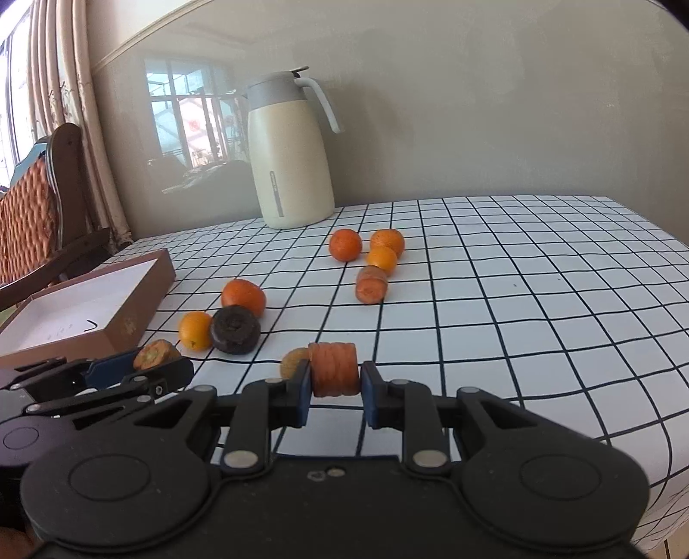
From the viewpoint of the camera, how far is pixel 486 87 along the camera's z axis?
45.8cm

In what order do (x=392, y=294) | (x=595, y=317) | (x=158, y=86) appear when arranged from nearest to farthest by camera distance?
1. (x=595, y=317)
2. (x=392, y=294)
3. (x=158, y=86)

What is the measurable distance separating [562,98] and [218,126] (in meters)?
0.713

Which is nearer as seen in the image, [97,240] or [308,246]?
[308,246]

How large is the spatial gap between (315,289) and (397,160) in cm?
36.9

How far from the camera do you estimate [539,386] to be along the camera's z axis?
164 millimetres

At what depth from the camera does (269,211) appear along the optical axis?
0.524 metres

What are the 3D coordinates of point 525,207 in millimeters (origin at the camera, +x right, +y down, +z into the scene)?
(314, -142, 459)

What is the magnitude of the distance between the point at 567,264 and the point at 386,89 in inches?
17.31

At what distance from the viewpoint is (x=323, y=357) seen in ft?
0.450

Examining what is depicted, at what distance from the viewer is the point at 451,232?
40.5 centimetres

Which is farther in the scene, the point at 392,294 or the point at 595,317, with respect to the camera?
the point at 392,294

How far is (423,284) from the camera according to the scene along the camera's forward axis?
301 mm

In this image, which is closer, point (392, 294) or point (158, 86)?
point (392, 294)

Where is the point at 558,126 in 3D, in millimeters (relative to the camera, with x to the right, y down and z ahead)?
(430, -322, 453)

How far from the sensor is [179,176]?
0.667 meters

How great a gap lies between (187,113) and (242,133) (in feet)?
0.511

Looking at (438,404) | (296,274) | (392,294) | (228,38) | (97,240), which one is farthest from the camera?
(97,240)

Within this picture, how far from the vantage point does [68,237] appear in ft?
1.957

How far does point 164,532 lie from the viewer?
0.033m

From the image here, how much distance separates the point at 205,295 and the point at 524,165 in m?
0.595

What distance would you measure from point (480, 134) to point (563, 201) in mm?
199

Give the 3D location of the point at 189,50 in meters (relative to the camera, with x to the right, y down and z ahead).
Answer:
(-0.332, -0.540, 0.509)
